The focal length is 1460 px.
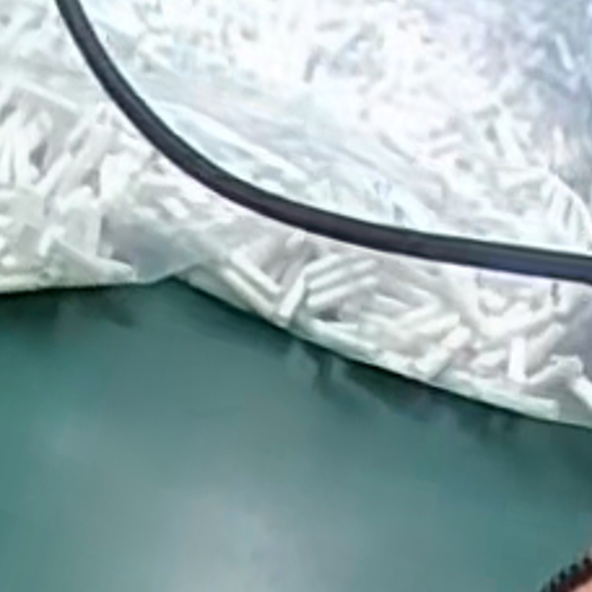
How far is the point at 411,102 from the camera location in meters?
0.49

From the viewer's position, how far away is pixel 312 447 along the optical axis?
1.367 ft

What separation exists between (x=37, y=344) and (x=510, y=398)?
0.468 ft

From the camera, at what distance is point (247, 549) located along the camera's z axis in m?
0.39

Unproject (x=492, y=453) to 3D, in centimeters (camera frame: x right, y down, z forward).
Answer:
(5.6, 4.5, 41.8)

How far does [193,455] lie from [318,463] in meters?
0.04

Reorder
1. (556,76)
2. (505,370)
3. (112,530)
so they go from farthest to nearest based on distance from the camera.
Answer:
(556,76), (505,370), (112,530)

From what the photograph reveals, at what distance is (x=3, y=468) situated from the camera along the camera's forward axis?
399 mm

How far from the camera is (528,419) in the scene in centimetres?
41.6

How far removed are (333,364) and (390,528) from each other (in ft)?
0.20

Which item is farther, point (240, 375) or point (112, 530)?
point (240, 375)

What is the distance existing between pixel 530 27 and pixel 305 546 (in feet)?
0.77

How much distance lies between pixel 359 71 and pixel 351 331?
0.357 ft

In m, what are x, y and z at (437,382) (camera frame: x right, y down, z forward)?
(0.041, 0.025, 0.426)

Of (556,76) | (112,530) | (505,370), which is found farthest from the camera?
(556,76)

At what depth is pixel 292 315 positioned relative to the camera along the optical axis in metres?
0.44

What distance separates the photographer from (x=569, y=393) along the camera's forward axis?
1.347ft

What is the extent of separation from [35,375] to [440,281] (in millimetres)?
125

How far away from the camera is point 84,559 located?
379 millimetres

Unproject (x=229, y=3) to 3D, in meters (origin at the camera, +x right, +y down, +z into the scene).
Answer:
(-0.024, -0.104, 0.520)

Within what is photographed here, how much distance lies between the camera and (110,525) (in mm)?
390
